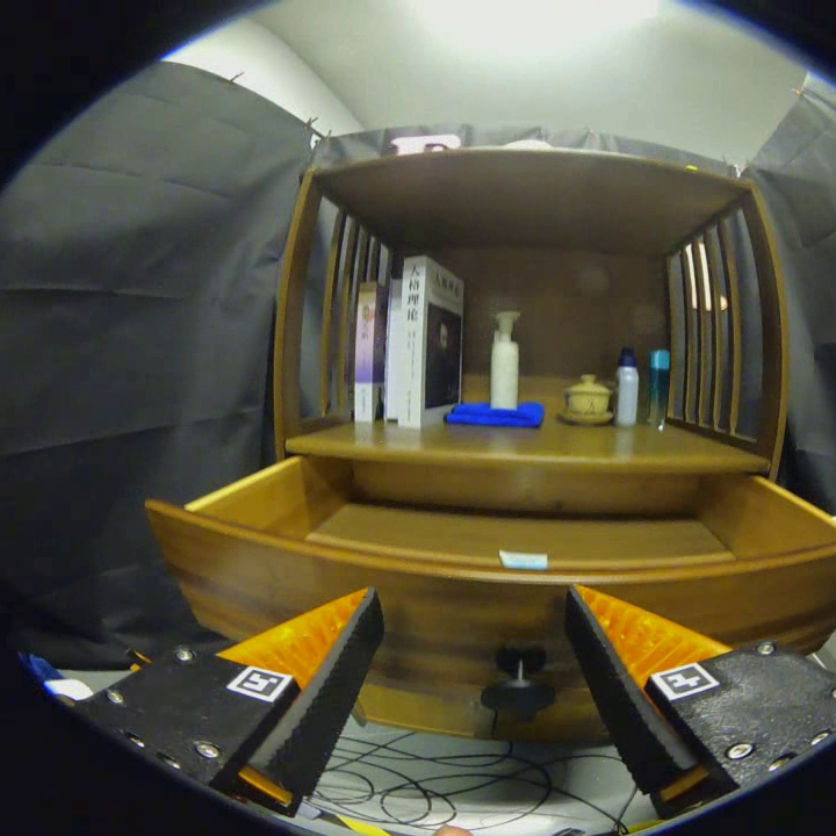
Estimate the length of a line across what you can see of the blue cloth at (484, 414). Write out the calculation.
Actual size ≈ 13.7 cm
Edges: (447, 414), (543, 414)
Size in the image = 543 - 447 = 96 px
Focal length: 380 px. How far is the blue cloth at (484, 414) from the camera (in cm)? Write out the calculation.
Distance = focal length · actual size / size in the image = 380 · 13.7 / 96 = 54.2 cm
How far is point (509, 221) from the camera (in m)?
0.484
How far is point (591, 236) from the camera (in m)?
0.516
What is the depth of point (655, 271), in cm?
59.1
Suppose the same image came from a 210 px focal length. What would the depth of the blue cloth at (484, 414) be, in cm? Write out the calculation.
Distance = focal length · actual size / size in the image = 210 · 13.7 / 96 = 30.0 cm
